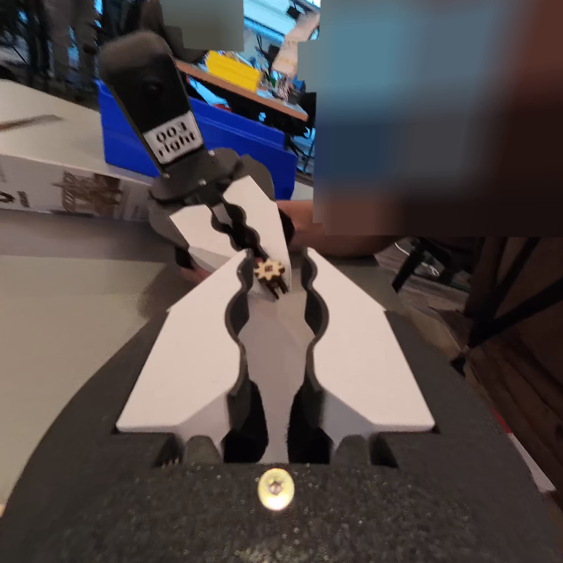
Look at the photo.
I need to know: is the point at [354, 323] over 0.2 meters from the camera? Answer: no
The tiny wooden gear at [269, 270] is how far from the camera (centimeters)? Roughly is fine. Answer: 15
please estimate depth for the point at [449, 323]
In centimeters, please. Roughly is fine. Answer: 47
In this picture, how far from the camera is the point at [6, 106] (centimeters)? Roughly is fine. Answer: 50
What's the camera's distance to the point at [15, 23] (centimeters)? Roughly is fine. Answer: 214
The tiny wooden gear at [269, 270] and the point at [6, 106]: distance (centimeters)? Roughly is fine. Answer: 64
